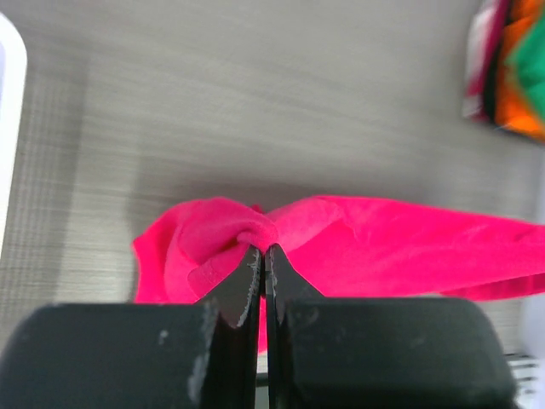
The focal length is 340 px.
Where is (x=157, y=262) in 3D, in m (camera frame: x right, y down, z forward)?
(-0.135, 0.064, 0.386)

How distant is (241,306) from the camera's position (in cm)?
7.7

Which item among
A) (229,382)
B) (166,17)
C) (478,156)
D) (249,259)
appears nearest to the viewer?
(229,382)

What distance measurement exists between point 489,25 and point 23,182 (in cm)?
73.8

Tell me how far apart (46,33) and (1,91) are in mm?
144

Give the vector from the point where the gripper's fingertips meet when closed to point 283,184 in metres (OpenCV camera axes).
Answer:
(0.017, -0.049, 0.320)

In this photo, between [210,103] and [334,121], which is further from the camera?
[334,121]

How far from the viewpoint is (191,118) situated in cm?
41.4

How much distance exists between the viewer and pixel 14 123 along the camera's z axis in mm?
254

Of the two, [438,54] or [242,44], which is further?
[438,54]

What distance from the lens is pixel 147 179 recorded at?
39.9 cm

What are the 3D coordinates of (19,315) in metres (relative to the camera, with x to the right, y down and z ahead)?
(-0.275, 0.118, 0.358)

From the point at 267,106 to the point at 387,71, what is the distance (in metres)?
0.219

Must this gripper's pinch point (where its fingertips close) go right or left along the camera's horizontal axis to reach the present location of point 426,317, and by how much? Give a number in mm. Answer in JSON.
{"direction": "right", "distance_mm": 19}

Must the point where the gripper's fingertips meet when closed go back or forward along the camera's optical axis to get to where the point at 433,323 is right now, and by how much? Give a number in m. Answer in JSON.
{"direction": "back", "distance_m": 0.117}

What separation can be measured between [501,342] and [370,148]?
1.716ft

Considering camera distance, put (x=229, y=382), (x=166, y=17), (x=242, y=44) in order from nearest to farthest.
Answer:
(x=229, y=382), (x=166, y=17), (x=242, y=44)

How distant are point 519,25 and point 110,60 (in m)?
0.612

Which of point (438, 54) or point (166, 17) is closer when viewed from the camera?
point (166, 17)

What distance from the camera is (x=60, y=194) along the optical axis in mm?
365

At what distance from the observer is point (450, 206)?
0.604 metres

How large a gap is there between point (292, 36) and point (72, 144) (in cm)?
31.3

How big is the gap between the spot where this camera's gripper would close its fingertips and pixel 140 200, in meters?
0.294

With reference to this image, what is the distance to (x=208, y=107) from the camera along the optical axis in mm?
421

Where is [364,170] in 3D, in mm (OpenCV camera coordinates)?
(142, -55, 523)

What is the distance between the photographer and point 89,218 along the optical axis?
0.378 metres

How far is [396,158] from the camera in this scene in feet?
1.794
